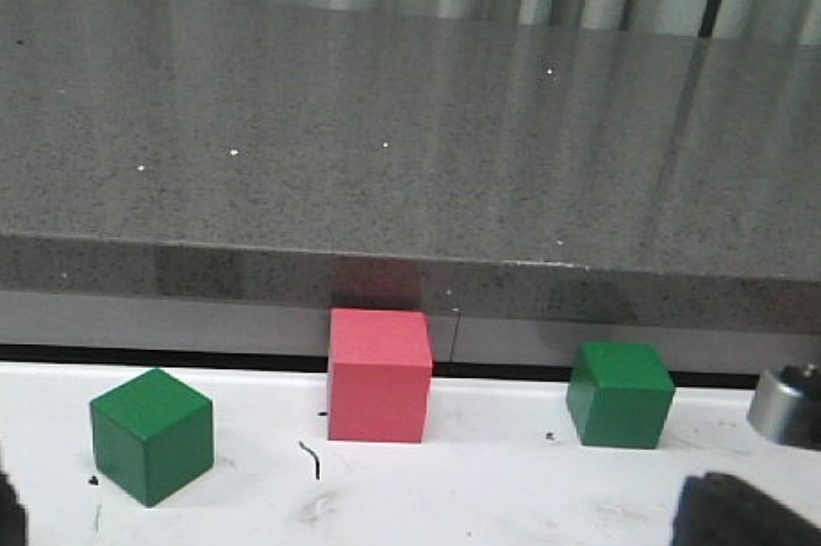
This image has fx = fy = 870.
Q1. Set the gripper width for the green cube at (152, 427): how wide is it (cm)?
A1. Close to 7.4 centimetres.

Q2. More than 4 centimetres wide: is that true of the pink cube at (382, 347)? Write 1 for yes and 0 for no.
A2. 1

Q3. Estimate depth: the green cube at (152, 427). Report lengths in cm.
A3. Somewhere near 46.2 centimetres.

